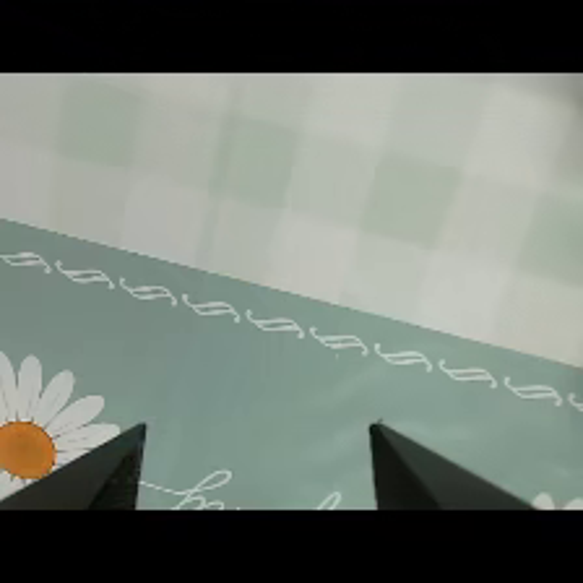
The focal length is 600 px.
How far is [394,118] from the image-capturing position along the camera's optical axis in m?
0.28

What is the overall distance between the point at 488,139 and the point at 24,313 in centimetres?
25.1

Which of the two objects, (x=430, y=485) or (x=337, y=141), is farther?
(x=337, y=141)

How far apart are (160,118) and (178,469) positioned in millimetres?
190

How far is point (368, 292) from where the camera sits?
1.014 feet

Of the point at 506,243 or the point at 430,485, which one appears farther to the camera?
the point at 506,243

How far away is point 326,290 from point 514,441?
0.442 feet

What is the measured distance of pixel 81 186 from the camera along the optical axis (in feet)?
0.99

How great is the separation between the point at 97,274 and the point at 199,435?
10.5cm

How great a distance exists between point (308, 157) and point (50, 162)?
12.9cm

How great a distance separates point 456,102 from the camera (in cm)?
27.9

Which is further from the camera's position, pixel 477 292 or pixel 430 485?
pixel 477 292

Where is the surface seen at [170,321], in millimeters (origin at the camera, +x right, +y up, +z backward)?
(-44, 1, -318)

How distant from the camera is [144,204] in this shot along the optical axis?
303 millimetres

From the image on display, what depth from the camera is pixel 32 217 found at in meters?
0.31

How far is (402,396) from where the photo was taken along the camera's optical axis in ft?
1.06

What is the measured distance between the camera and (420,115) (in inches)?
11.08

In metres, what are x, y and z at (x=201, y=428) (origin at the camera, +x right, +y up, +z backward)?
(-0.029, -0.058, -0.333)

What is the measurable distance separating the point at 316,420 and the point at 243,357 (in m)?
0.05

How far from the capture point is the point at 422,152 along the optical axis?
286 mm

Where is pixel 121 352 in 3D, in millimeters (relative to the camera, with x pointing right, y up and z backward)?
(-72, -16, -324)
